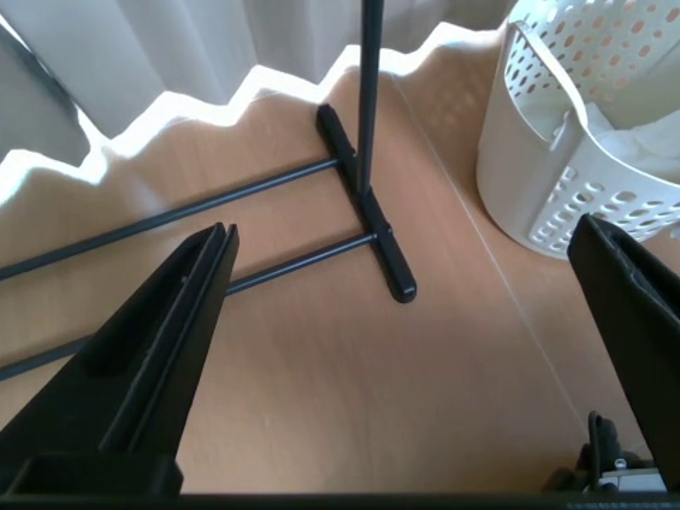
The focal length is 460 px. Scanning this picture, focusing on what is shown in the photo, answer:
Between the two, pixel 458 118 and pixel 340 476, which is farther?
pixel 458 118

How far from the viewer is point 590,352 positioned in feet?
2.396

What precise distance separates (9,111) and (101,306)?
1.080ft

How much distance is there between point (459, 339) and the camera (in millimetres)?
747

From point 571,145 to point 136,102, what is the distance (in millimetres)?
720

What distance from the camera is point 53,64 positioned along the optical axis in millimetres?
689

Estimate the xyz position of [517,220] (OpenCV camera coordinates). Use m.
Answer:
(0.288, -0.057, 0.733)

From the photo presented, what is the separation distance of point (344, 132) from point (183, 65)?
298 mm

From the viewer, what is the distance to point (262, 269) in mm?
805

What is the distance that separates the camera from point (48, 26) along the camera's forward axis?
2.129 feet

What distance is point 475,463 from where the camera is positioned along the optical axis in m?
0.673

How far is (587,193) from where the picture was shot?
561 millimetres

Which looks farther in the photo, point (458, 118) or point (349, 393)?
point (458, 118)

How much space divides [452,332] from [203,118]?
623 mm

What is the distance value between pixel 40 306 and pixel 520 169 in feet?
2.595

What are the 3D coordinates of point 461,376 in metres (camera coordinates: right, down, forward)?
(0.193, 0.192, 0.724)

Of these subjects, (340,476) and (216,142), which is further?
(216,142)

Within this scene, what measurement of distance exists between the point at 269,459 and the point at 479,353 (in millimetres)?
362

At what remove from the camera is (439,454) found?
2.234ft

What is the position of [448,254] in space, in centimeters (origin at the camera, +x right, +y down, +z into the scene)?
(19.1, -0.2, 80.5)

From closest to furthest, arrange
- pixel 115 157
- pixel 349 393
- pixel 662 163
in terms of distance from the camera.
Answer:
pixel 662 163 < pixel 349 393 < pixel 115 157

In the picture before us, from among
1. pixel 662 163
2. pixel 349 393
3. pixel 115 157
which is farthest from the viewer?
pixel 115 157

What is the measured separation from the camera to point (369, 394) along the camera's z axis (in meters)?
0.719
